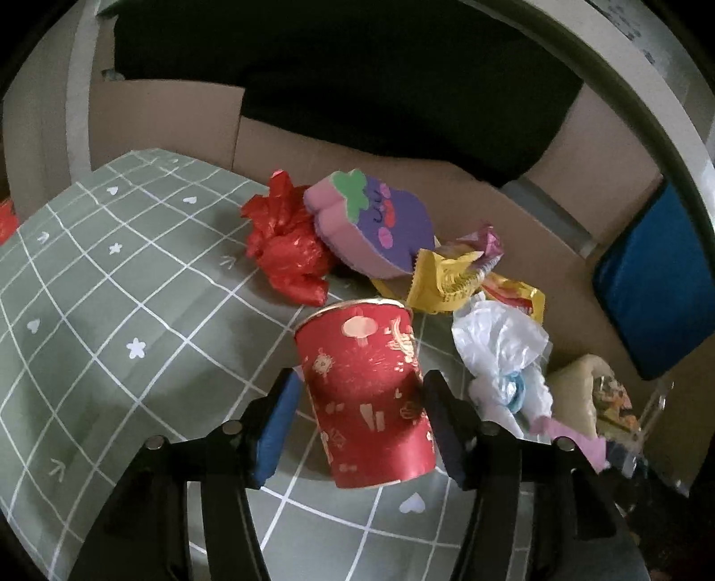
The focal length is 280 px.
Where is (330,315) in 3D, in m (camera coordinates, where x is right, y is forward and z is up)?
(-0.013, 0.123, -0.007)

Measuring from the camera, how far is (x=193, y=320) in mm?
154

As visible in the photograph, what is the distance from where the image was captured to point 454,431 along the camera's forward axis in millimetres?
75

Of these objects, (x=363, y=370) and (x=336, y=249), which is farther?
(x=336, y=249)

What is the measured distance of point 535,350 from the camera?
0.189 metres

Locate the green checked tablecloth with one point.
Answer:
(111, 286)

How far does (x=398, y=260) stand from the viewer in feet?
0.579

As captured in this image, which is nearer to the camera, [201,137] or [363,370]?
[363,370]

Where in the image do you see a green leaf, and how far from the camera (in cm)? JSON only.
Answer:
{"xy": [353, 191], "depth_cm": 15.4}

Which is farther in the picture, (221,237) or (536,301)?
(536,301)

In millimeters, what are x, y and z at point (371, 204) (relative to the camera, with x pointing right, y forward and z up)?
(8, 164, 60)

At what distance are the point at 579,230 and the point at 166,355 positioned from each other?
14.95 inches

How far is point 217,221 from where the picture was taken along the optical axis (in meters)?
0.223

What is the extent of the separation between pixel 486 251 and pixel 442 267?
66 mm

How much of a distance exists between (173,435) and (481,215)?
0.307 m

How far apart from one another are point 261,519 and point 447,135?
29.3cm

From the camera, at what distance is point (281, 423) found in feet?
0.289

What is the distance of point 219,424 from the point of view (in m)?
0.123

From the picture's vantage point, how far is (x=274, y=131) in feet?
0.827
